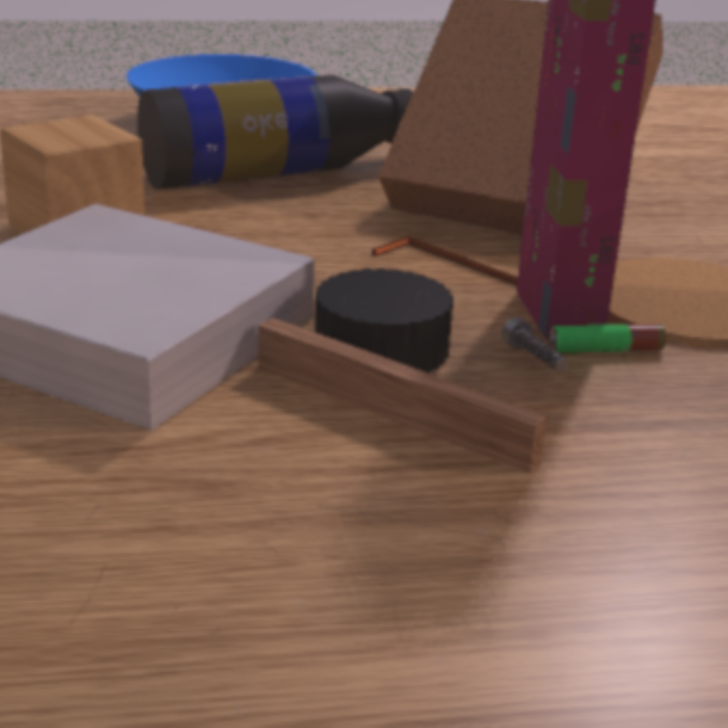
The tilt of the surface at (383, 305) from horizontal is 0°.
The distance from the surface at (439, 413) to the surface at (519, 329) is 0.079 m.
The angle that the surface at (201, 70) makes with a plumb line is 36°.
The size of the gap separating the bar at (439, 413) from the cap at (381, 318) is 0.009 m.
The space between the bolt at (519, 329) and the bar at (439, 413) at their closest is 0.055 m.
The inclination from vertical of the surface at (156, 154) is 0°.
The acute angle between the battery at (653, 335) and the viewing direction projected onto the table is 81°.
